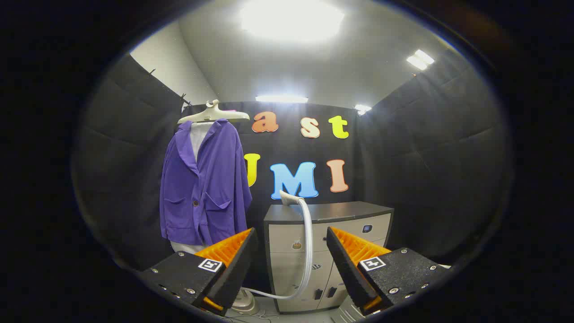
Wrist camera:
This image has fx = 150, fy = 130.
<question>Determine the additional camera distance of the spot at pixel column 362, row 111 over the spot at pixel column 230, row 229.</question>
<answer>Approximately 81.7 centimetres.</answer>
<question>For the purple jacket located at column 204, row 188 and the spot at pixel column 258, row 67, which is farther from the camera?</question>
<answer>The spot at pixel column 258, row 67.</answer>
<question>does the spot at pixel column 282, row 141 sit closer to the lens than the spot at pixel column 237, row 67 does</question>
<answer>Yes.</answer>
